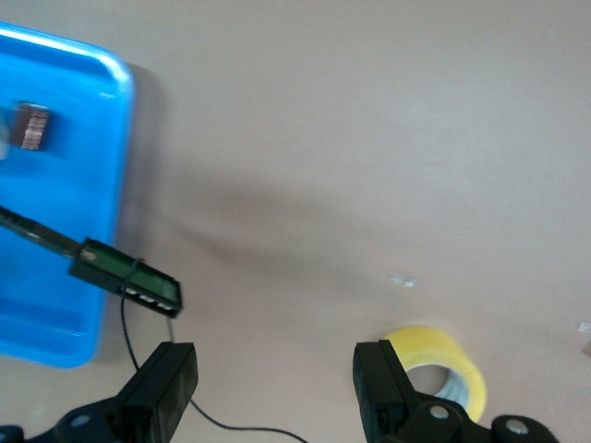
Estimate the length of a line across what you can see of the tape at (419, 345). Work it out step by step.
Real size ≈ 11.5 cm
Opposite edges: (400, 329), (486, 402)
Size in pixels = √((486 - 400)² + (402 - 329)²) = 113 px
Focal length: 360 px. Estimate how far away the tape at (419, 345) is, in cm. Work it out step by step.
Depth = focal length · real size / size in pixels = 360 · 11.5 / 113 = 36.6 cm
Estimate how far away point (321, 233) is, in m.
0.371
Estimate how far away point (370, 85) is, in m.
0.342
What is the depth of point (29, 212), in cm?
38.5
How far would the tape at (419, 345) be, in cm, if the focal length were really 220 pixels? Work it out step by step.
Depth = focal length · real size / size in pixels = 220 · 11.5 / 113 = 22.4 cm
